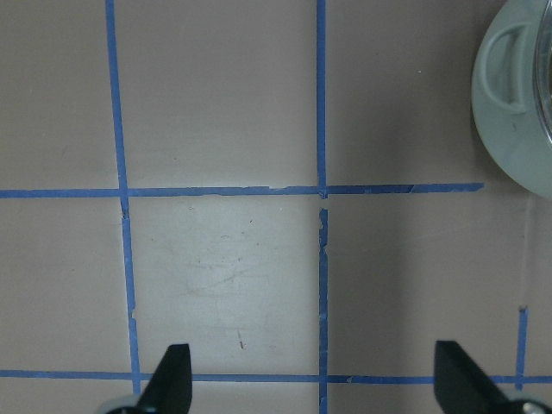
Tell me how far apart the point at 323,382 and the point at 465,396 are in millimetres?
413

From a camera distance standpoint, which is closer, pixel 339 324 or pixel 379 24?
pixel 379 24

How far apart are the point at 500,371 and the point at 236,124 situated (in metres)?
0.44

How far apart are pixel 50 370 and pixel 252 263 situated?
0.994 ft

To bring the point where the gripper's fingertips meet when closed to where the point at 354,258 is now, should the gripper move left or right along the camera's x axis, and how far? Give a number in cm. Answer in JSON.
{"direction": "right", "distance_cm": 7.9}

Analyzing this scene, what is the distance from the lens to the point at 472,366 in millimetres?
123

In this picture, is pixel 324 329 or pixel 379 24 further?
pixel 324 329

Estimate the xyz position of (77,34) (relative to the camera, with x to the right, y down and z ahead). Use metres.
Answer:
(-0.229, -0.199, 0.455)

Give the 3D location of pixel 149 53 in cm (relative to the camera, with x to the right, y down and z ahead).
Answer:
(-14.6, -17.6, 45.4)

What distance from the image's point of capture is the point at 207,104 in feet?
1.51

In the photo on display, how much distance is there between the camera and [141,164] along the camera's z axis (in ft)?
1.55

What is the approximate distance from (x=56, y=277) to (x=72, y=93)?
8.88 inches

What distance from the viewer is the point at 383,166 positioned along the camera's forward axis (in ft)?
1.51

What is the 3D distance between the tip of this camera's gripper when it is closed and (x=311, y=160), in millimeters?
323

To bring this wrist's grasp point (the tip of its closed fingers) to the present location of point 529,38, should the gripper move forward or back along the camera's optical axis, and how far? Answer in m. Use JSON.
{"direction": "forward", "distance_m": 0.155}

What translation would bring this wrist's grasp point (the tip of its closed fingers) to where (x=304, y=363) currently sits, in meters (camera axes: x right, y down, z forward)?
(0.020, 0.135, 0.338)

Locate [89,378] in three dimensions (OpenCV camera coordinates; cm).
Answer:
(-24.4, 21.9, 51.6)

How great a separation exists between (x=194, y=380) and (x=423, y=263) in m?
0.32

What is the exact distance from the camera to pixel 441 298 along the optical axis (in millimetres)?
478

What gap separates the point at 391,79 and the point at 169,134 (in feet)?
0.85

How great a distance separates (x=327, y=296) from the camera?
0.48 meters

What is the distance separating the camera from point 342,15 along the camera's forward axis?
17.25 inches

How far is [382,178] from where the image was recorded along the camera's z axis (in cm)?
46.1

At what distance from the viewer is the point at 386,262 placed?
475mm
